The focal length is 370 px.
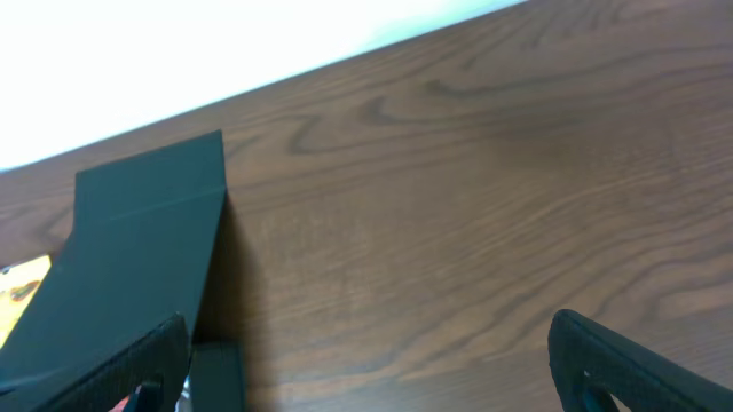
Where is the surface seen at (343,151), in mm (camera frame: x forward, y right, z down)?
(405, -22, -57)

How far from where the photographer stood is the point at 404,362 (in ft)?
1.09

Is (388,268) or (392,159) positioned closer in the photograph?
(388,268)

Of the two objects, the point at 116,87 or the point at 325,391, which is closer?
the point at 325,391

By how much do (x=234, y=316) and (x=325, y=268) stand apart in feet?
0.35

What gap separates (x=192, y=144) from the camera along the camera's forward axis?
44.5 cm

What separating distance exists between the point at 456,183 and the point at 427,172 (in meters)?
0.03

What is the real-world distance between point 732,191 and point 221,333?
0.49m

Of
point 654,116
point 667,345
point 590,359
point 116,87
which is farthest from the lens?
point 116,87

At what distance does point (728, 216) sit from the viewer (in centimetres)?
31.7

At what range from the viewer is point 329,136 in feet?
1.36

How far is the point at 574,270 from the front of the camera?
1.077ft

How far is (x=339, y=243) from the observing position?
0.38 metres

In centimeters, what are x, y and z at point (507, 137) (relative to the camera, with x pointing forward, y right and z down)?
(37.4, 14.6, -6.7)

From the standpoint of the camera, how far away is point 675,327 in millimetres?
302

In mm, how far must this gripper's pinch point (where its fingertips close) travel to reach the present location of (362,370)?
270

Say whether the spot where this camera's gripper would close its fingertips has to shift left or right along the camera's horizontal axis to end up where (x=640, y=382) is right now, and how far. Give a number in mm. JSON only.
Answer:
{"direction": "right", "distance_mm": 47}

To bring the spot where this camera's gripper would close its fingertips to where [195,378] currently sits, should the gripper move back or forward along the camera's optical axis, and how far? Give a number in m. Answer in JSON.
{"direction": "forward", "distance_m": 0.202}

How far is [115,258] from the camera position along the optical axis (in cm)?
38.7

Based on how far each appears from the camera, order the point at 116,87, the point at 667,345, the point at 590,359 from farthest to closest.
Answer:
the point at 116,87, the point at 667,345, the point at 590,359

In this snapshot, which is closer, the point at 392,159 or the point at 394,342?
the point at 394,342

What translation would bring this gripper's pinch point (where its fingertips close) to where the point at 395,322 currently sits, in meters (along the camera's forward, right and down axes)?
(0.250, 0.030, 0.075)

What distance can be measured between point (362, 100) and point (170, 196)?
24.7cm

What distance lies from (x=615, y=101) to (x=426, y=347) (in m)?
0.30

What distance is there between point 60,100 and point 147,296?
28.3 cm

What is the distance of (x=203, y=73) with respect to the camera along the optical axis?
0.44 meters

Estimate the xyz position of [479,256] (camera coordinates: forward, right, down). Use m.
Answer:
(0.347, 0.108, 0.049)
